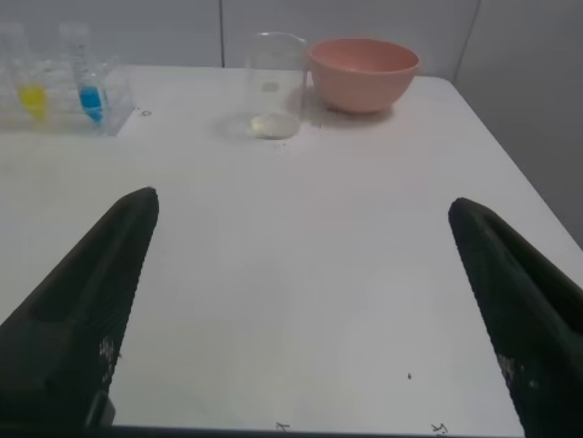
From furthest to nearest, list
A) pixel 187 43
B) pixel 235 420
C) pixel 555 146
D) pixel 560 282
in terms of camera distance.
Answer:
pixel 555 146, pixel 187 43, pixel 235 420, pixel 560 282

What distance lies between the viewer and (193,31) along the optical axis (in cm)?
63.8

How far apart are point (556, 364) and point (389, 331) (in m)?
0.216

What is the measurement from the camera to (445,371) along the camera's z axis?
26.4cm

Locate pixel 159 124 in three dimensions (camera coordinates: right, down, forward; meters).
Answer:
(-0.171, -0.122, 0.503)

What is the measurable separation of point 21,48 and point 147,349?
0.640 meters

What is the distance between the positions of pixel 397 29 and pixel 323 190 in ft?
1.256

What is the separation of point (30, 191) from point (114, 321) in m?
0.374

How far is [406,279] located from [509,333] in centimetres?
23.8

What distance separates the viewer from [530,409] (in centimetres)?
8.5

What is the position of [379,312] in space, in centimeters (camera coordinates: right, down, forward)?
(6.6, 7.0, 29.9)

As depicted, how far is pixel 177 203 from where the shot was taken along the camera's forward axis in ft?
1.255

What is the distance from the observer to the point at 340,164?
454 millimetres

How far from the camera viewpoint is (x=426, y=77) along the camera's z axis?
2.228ft

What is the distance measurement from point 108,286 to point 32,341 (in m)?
0.020

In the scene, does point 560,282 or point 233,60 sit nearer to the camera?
point 560,282

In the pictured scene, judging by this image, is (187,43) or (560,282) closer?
(560,282)

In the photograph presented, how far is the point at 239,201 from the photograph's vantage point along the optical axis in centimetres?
39.2

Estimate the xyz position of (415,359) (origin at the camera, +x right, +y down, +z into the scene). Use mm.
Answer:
(84, 95, 270)

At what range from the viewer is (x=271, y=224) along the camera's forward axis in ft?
1.208

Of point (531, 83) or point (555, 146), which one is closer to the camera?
point (531, 83)

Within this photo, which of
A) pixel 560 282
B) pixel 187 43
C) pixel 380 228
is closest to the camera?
pixel 560 282

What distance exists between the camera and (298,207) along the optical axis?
0.390 m
